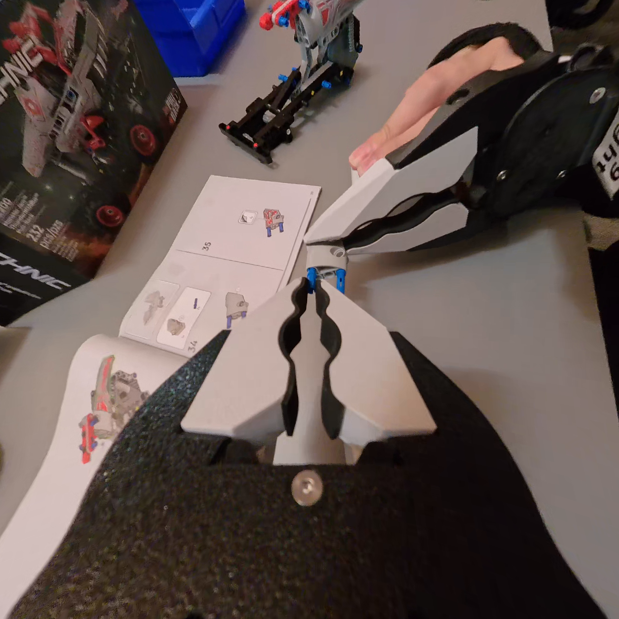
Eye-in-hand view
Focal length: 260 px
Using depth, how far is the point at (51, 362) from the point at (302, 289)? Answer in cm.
~24.8 cm

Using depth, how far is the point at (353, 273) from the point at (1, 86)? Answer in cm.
~27.8 cm

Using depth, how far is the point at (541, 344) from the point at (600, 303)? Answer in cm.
~7.1 cm

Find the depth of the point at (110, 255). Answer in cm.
26.4 cm.

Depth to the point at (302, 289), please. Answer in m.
It's roughly 0.126 m from the lens.

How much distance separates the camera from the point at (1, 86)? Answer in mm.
176 mm, roughly.

